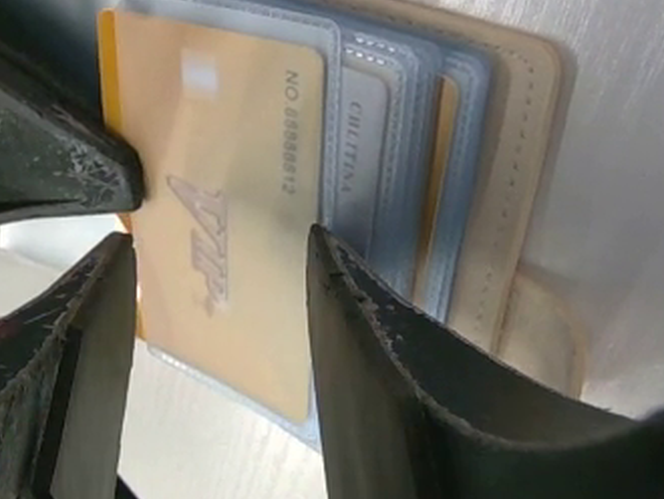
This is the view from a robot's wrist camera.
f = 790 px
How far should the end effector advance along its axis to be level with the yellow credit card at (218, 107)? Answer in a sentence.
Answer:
The yellow credit card at (218, 107) is 2.7 centimetres ahead.
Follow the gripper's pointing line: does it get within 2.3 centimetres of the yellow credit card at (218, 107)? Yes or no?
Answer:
Yes.
